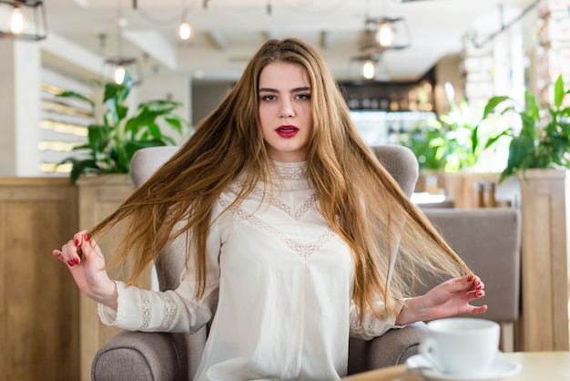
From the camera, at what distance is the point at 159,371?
1.68 metres

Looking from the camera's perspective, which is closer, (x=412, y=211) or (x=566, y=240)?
(x=412, y=211)

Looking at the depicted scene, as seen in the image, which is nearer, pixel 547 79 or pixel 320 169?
pixel 320 169

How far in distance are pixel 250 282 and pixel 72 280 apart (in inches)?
82.9

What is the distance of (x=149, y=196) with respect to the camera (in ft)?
5.84

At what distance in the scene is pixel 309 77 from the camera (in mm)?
1731

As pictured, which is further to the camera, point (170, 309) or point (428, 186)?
point (428, 186)

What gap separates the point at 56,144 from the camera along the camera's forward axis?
11453 millimetres

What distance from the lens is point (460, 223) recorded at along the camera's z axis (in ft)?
11.2

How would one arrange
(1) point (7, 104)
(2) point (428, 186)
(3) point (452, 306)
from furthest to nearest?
(1) point (7, 104)
(2) point (428, 186)
(3) point (452, 306)

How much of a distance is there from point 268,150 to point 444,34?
1035cm

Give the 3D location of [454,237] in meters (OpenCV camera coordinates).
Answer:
(0.74, 0.20, 3.42)

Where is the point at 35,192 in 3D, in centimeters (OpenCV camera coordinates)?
(-111, 1, 351)

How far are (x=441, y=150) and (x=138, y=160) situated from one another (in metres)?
5.82

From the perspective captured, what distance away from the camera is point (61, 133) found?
1164cm

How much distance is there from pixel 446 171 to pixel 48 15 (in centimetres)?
499

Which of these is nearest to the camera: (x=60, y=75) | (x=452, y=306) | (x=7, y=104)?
(x=452, y=306)

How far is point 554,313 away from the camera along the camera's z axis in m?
3.71

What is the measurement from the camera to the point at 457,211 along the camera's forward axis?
3430mm

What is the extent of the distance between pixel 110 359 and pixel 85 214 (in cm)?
182

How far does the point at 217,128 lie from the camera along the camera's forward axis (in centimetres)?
187

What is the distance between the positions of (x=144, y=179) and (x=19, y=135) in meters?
7.68

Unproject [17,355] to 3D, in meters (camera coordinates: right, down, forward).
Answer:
(-1.22, 0.75, 3.58)
